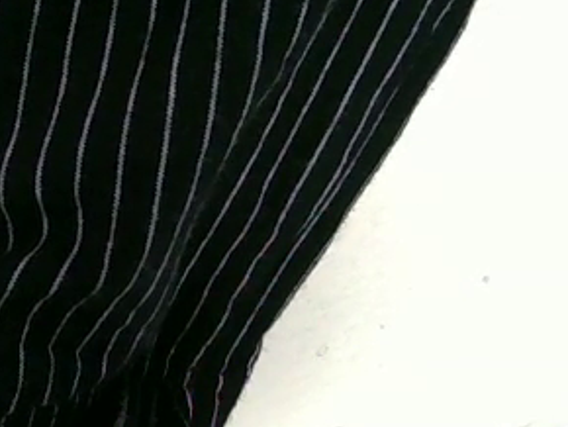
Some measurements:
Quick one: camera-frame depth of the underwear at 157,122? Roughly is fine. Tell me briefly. Somewhere near 5 inches.
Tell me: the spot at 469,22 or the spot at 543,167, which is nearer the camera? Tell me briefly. Closer: the spot at 469,22
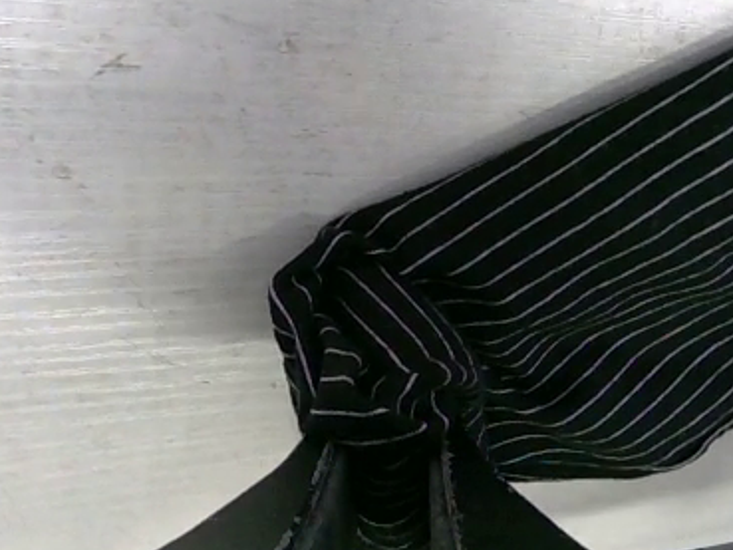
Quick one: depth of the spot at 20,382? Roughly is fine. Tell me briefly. Somewhere near 6 inches.
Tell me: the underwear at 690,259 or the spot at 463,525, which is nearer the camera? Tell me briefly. Closer: the spot at 463,525
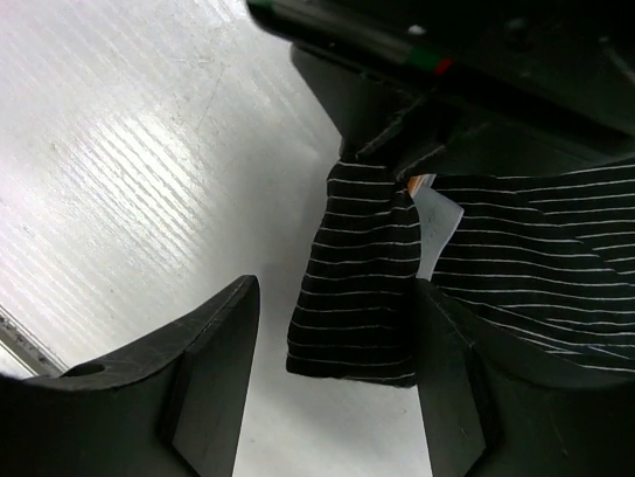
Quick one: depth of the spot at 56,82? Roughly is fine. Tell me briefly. Somewhere near 6 inches.
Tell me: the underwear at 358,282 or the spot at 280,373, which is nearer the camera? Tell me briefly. Closer: the underwear at 358,282
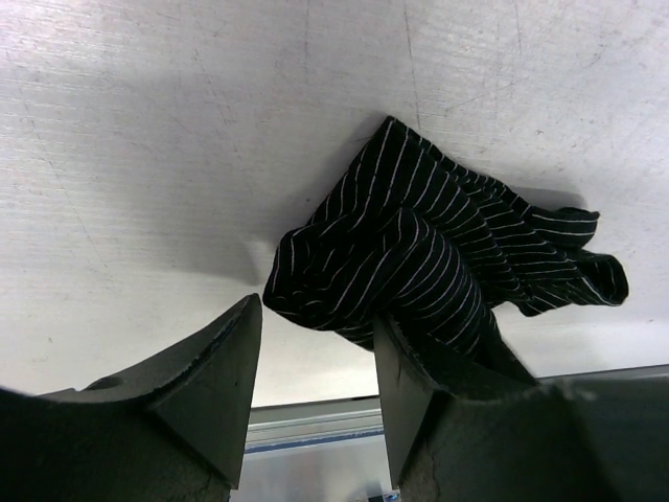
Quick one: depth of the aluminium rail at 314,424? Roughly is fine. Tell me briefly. Somewhere near 13 inches.
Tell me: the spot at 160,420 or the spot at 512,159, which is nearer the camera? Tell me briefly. Closer: the spot at 160,420
